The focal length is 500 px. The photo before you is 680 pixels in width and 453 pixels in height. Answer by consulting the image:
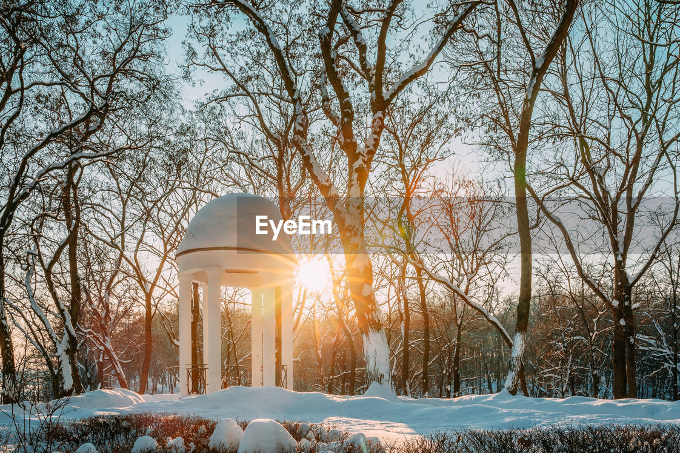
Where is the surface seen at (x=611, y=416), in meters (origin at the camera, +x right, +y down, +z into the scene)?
(4.16, 2.91, 7.49)

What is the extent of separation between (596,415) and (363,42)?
10.6 metres

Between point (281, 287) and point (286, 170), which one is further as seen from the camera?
point (286, 170)

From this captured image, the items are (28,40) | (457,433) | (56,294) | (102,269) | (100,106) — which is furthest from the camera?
(102,269)

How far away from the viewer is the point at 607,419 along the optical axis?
6993 millimetres

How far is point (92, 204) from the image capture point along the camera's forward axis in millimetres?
17489

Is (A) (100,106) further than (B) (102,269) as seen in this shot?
No

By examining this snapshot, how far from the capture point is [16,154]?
14.9m

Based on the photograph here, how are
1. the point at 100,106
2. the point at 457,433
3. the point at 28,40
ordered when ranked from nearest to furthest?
the point at 457,433, the point at 28,40, the point at 100,106

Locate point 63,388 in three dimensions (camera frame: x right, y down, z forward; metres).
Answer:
(-9.93, 5.84, 18.16)

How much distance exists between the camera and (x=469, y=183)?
2268 cm

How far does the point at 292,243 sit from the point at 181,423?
63.6ft

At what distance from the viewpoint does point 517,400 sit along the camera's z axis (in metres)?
9.14

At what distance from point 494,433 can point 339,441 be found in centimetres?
160

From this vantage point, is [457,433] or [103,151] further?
[103,151]

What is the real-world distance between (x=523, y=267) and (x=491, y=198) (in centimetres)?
753

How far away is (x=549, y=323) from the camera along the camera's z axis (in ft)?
94.0

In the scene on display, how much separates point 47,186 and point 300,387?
3626 cm

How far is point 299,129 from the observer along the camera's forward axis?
13268 millimetres

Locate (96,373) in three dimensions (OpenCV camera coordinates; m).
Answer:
(-12.79, 7.73, 26.49)

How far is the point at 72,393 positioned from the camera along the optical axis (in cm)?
1712

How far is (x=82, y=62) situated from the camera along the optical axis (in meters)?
14.2

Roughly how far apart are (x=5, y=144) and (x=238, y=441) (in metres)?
13.9
